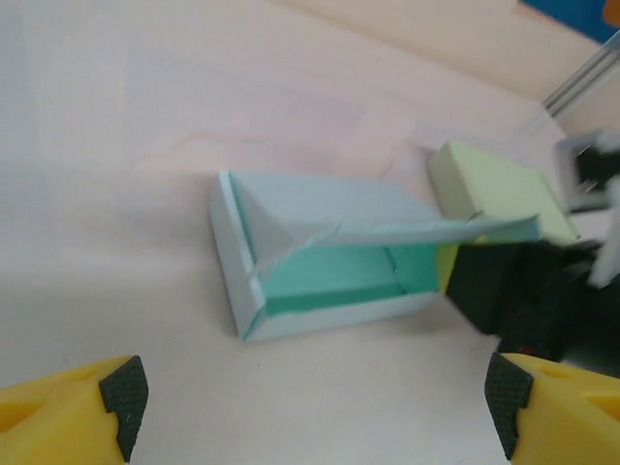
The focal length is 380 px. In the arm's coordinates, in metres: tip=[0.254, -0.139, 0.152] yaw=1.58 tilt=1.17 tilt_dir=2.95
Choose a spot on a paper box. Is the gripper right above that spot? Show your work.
Paper box: pixel (322, 242)
Spot straight below the gripper: (199, 457)
Offset right in the picture ≈ 0.026 m
Offset up in the picture ≈ 0.081 m
Picture right, in the arm's axes = (cos(yaw), sin(yaw)) = (cos(1.58), sin(1.58)) = (-0.009, 1.000)
Picture up, in the arm's axes = (-sin(yaw), cos(yaw)) = (-1.000, -0.009)
Move = offset right * picture right + offset up * picture up = 0.026 * (-0.009, 1.000) + 0.081 * (-1.000, -0.009) = (-0.081, 0.025) m
Target = tip + move = (0.254, -0.139) + (-0.081, 0.025) = (0.173, -0.114) m
Distance to move = sqrt((-0.081)^2 + 0.025^2) = 0.085 m
Lined up (within 0.02 m)? 0.085 >= 0.02, so no
